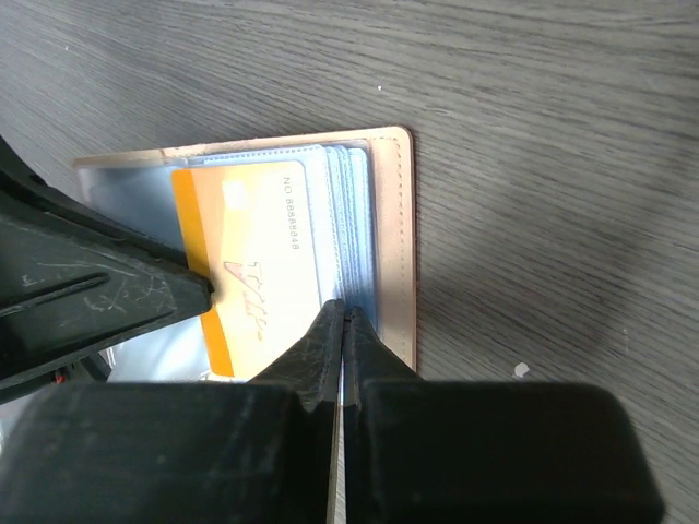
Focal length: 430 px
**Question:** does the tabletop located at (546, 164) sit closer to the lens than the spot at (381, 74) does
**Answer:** Yes

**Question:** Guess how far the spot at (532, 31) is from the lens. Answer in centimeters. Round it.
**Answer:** 10cm

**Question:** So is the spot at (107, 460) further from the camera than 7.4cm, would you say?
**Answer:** No

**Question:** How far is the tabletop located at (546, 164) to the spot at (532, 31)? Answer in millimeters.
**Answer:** 33mm

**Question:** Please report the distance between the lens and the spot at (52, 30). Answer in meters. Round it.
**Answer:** 0.27m

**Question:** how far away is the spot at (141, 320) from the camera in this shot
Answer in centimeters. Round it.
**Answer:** 16cm

